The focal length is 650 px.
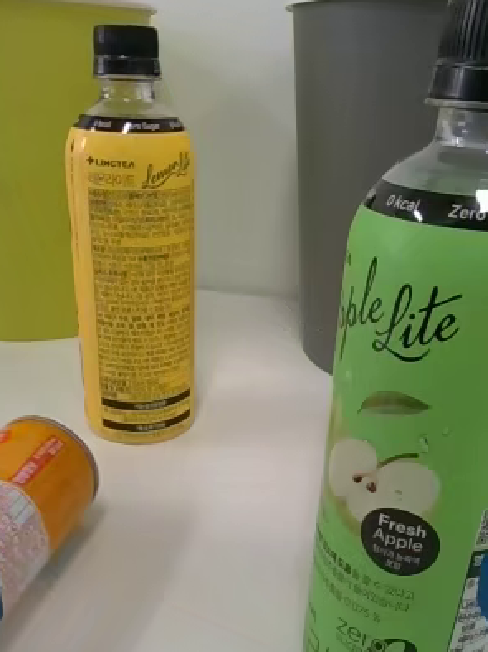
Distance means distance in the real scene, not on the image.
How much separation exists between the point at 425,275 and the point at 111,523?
0.207 metres

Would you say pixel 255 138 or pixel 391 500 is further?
pixel 255 138

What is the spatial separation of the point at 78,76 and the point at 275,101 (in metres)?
0.179

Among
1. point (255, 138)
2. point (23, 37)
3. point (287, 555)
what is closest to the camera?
point (287, 555)

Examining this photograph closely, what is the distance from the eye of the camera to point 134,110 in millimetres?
311

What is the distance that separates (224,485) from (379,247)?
204 millimetres

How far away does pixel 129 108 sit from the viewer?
31.1 cm

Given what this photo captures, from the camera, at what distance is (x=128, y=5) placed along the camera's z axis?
447 millimetres

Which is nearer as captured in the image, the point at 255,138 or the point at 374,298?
the point at 374,298

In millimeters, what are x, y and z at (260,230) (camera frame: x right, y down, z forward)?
(15, -84, 595)

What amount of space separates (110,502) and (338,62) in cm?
26.8

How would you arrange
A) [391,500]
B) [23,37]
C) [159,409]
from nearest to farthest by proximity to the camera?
[391,500] → [159,409] → [23,37]

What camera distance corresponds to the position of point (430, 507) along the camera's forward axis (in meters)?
0.162

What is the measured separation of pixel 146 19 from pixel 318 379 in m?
0.278

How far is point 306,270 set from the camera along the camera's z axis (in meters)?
0.459

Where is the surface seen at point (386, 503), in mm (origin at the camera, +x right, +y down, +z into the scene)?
(37, 47, 167)

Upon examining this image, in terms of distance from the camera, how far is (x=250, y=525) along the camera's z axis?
0.296 metres

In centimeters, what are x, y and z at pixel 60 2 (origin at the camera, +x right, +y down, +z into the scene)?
(-11.1, -19.5, 41.1)

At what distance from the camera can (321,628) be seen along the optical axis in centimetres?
19.9

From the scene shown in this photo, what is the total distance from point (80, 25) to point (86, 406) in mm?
239

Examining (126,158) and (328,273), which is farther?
(328,273)

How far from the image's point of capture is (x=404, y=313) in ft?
0.493

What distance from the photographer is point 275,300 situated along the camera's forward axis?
1.980 feet
